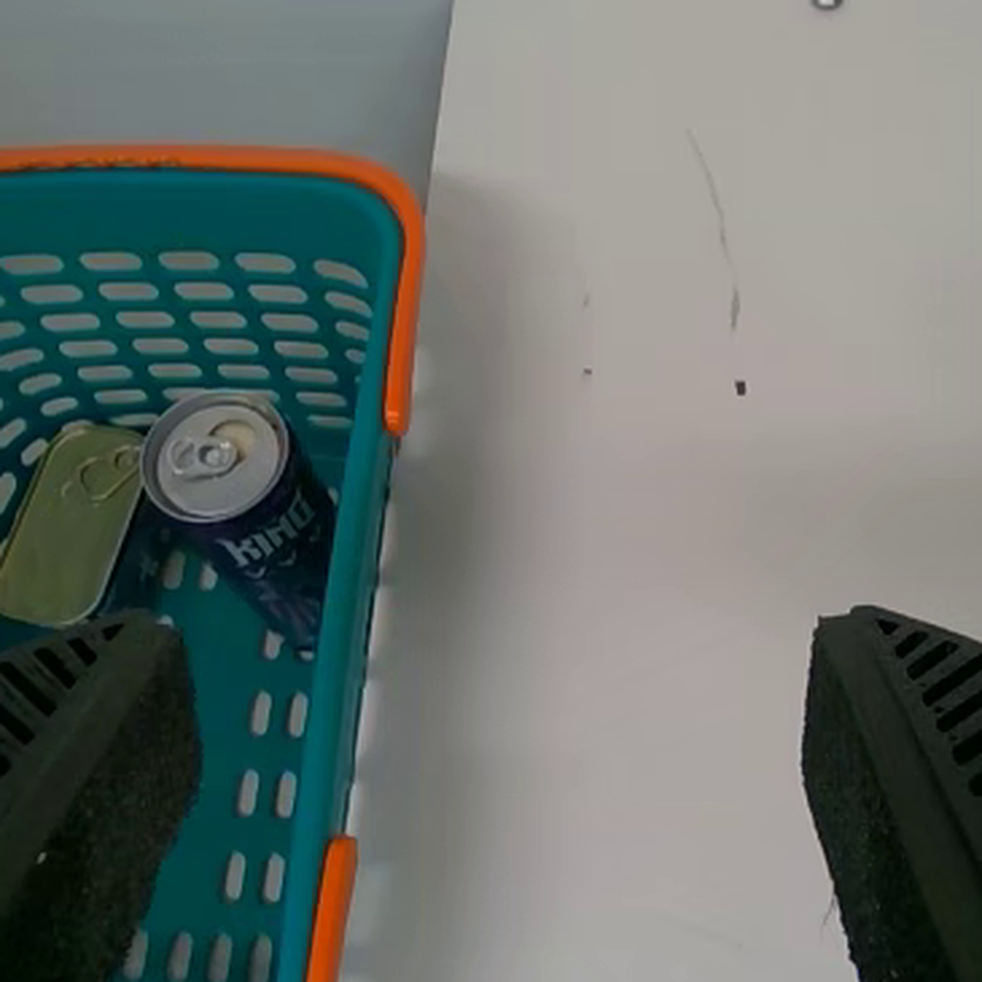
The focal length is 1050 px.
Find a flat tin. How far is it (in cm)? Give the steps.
Position in the image: (65, 528)
Edges: (30, 621), (113, 429)
Size in pixels = √((113 - 30)² + (621 - 429)²) = 209 px
Actual size ≈ 10.1 cm
Distance = focal length · actual size / size in pixels = 1050 · 10.1 / 209 = 50.7 cm
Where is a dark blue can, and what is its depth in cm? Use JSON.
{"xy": [265, 520], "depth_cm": 37.9}
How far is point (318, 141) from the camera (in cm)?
58.3
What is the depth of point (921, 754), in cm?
9.3
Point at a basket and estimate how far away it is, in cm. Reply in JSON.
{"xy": [353, 544], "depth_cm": 31.1}
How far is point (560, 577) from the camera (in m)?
0.370
